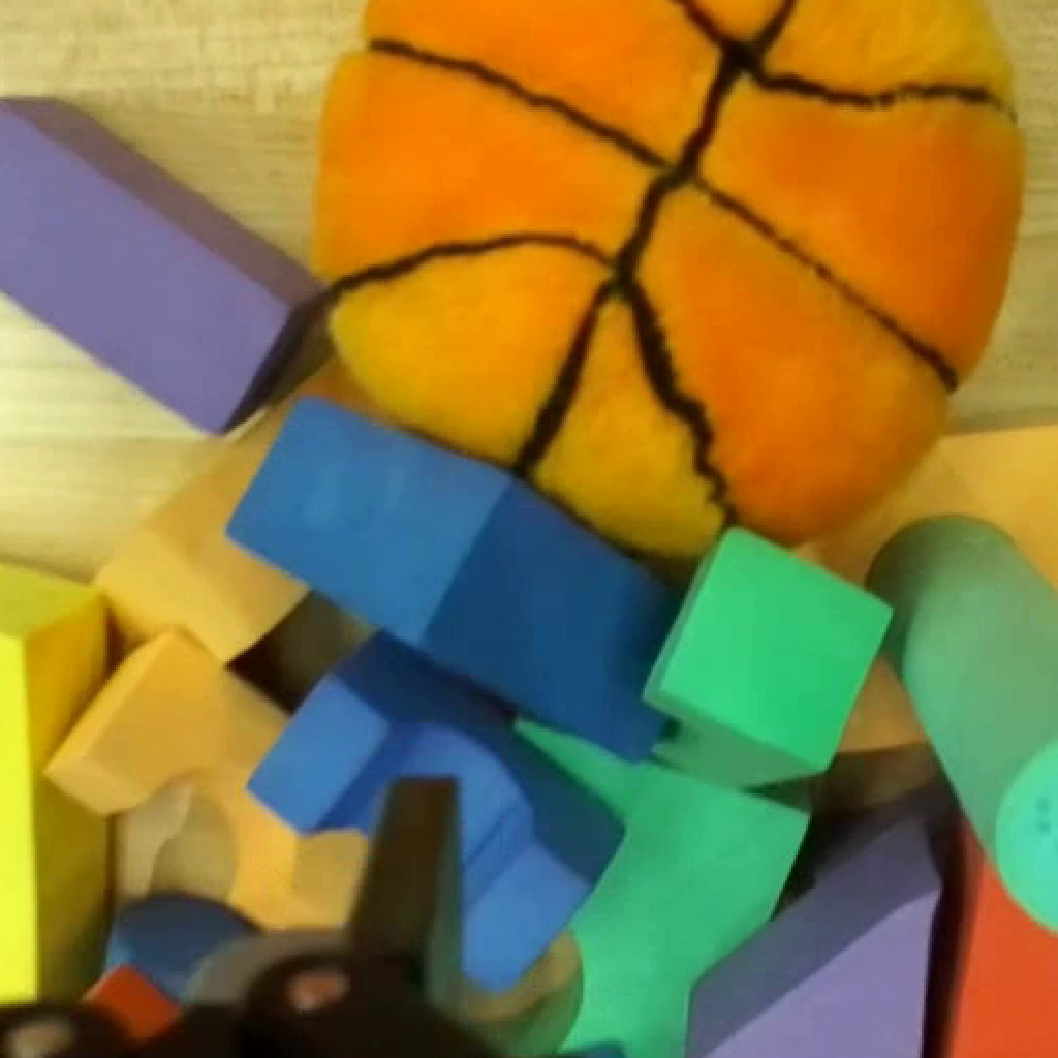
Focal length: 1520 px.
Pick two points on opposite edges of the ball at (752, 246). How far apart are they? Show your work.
Physical size ≈ 13.0 cm
Opposite edges: (310, 246), (1013, 246)
Apparent size = 1013 - 310 = 703 px
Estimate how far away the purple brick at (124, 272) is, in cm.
34.8
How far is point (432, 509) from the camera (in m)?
0.290
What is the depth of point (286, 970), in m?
0.115
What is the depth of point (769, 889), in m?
0.374
